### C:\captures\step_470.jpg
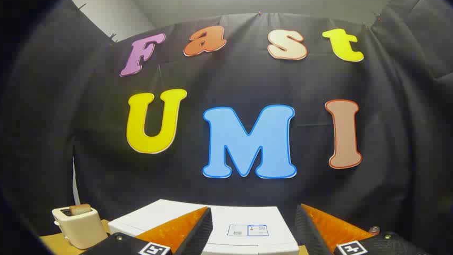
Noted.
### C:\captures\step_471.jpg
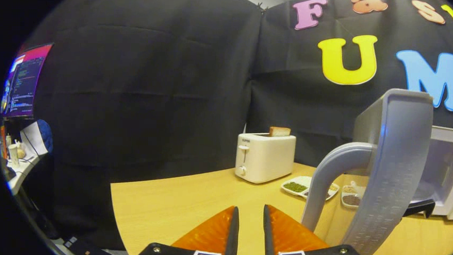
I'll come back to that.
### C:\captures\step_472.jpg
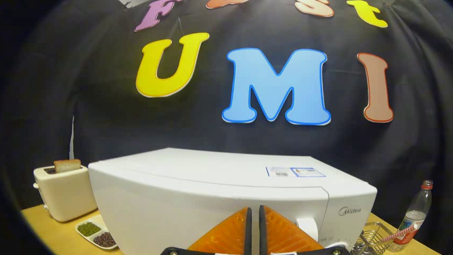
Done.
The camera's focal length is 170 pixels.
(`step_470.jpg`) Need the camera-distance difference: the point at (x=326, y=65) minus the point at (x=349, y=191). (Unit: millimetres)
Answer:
About 135 mm further away.
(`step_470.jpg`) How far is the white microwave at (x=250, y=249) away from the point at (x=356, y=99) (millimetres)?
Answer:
roughly 663 mm
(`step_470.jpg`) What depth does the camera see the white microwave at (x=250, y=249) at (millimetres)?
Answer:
Looks like 221 mm.
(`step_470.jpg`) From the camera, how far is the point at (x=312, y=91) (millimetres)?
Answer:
573 mm from the camera.
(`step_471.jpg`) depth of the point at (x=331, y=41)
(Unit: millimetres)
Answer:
643 mm from the camera.
